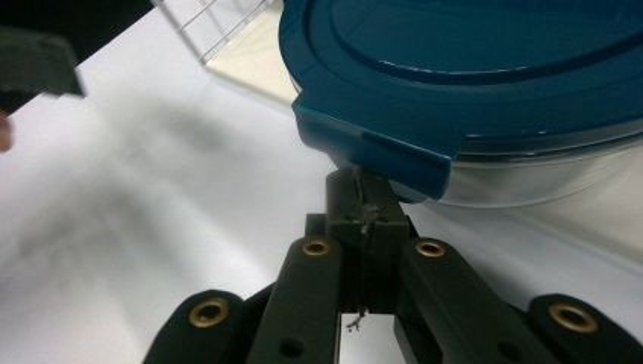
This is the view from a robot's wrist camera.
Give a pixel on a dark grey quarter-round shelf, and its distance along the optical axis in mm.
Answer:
The camera can't see the dark grey quarter-round shelf from here.
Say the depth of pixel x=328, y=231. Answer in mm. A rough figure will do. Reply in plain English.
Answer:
Somewhere near 77 millimetres.
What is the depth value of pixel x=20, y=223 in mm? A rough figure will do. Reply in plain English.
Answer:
Roughly 246 millimetres.
